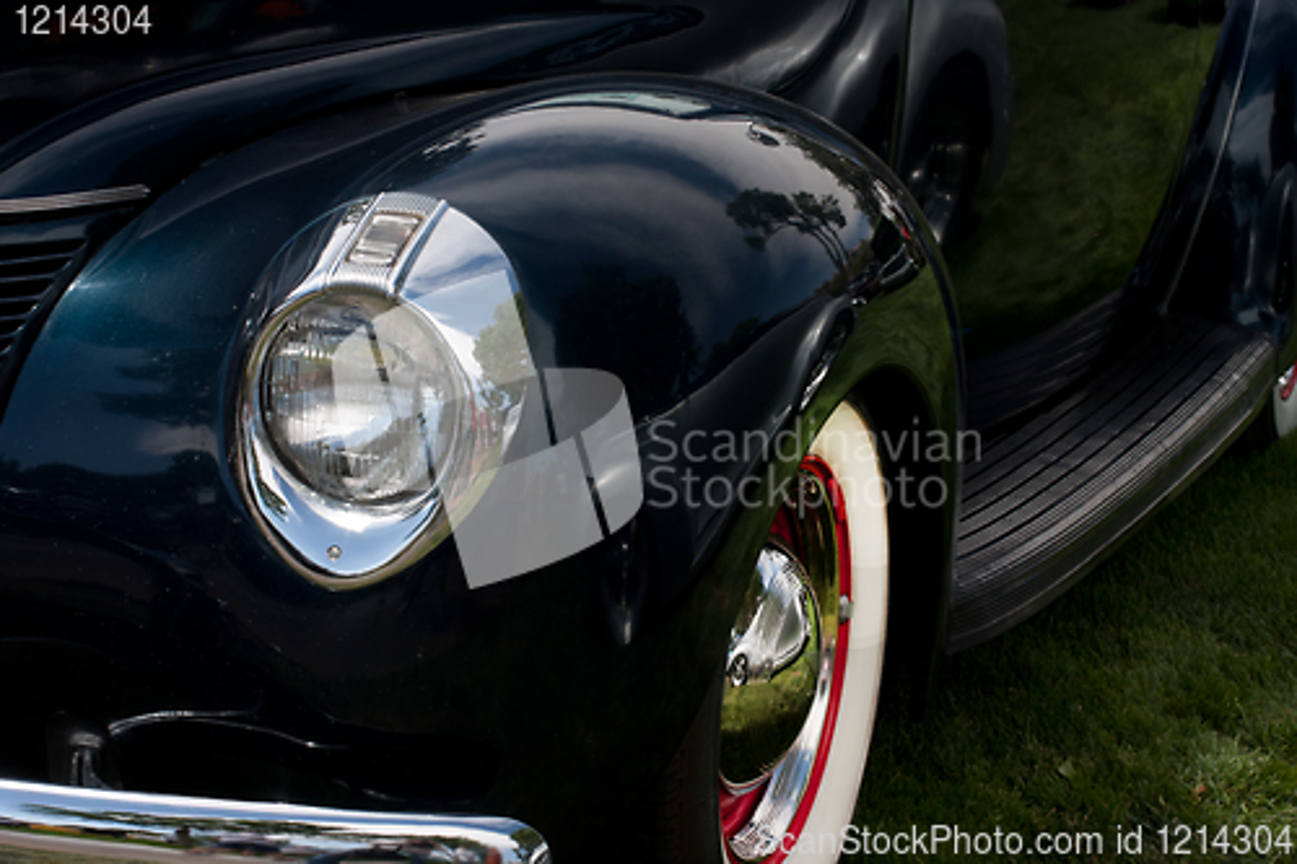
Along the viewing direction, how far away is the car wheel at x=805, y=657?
Around 1.80 metres.
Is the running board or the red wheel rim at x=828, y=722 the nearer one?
That would be the red wheel rim.
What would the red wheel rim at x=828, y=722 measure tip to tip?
0.42 metres end to end.
